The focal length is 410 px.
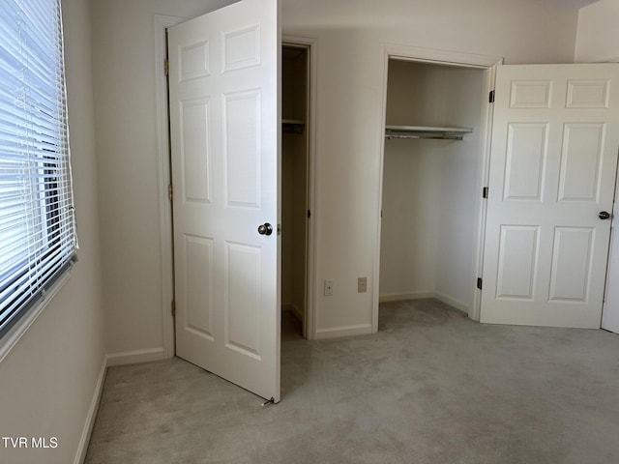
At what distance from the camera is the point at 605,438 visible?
196 cm

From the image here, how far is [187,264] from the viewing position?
2.64 m

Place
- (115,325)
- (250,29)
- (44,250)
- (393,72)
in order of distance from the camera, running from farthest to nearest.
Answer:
(393,72)
(115,325)
(250,29)
(44,250)

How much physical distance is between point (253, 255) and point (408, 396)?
3.83ft

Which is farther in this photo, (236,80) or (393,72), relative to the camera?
(393,72)

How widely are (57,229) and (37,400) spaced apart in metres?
0.61

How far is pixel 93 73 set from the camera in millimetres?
2414

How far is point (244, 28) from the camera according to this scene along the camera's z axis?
7.16 ft

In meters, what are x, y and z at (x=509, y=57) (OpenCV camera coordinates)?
(1.62, -1.42, 3.37)

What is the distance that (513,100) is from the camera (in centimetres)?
328

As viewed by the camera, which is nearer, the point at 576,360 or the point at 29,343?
the point at 29,343

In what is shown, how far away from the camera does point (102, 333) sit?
251cm

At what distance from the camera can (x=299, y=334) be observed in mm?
3219

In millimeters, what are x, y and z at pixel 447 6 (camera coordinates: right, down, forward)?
(1048, -1718, 3148)

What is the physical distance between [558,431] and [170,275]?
234 cm

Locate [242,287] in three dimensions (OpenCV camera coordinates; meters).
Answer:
(-0.38, 0.31, 2.34)

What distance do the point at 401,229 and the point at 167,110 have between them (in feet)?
8.09

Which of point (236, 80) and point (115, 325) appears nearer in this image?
point (236, 80)

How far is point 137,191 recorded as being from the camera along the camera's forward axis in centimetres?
258

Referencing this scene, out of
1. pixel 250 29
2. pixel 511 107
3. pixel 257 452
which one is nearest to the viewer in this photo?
pixel 257 452

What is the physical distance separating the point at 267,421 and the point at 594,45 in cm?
381

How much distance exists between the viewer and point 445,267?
4059mm

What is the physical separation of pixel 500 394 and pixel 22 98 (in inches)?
102
